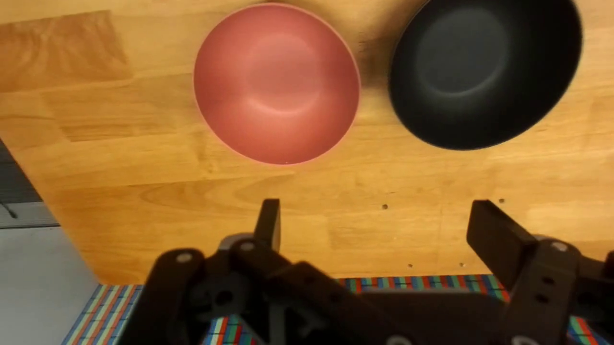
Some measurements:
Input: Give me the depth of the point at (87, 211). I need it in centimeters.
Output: Around 55.6 cm.
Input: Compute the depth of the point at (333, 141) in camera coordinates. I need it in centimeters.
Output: Around 38.6 cm.
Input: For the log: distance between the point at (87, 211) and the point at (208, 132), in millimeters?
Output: Around 263 mm.
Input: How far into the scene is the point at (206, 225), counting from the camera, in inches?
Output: Around 21.8 in.
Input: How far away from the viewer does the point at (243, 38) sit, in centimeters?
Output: Around 37.9 cm.
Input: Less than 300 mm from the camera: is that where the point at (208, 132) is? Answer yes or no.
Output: No.
